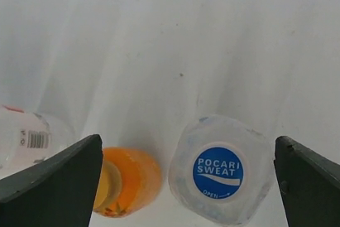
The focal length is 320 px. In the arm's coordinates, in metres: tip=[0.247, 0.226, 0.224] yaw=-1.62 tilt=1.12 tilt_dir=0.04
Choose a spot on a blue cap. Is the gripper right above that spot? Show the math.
Blue cap: pixel (218, 171)
Spot straight below the gripper: (191, 145)
Gap right in the image ≈ 0.013 m
Gap up in the image ≈ -0.013 m
Image right, in the arm's axes = (cos(yaw), sin(yaw)) = (cos(-1.62), sin(-1.62)) = (-0.049, -0.999)
Image up, in the arm's axes = (-sin(yaw), cos(yaw)) = (0.999, -0.049)
Move = gap right * image right + gap up * image up = 0.013 * (-0.049, -0.999) + (-0.013) * (0.999, -0.049) = (-0.014, -0.012) m
Target = tip + move = (0.247, 0.226) + (-0.014, -0.012) = (0.233, 0.214) m
Distance to move = sqrt((-0.014)^2 + (-0.012)^2) = 0.018 m
Lined up (within 0.02 m)? 0.018 < 0.02, so yes
